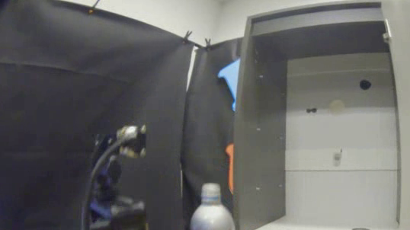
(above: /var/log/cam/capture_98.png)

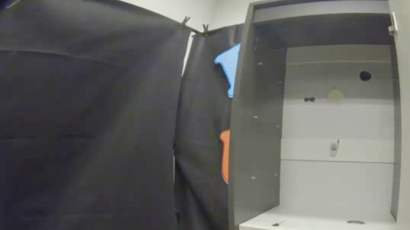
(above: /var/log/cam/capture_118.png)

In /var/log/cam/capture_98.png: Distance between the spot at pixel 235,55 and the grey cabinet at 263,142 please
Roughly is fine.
84 centimeters
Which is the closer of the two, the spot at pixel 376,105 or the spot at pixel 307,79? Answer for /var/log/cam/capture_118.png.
The spot at pixel 376,105
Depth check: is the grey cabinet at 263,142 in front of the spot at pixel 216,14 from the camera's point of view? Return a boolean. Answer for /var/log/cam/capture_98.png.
True
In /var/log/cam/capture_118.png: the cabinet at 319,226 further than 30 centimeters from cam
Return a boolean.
True
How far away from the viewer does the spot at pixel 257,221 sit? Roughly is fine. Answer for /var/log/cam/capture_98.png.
50 centimeters
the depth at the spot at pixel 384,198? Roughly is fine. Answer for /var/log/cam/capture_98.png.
48 centimeters
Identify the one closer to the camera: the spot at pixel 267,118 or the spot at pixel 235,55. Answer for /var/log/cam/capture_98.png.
The spot at pixel 267,118
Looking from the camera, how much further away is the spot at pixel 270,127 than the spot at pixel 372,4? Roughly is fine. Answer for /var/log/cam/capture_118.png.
19 centimeters
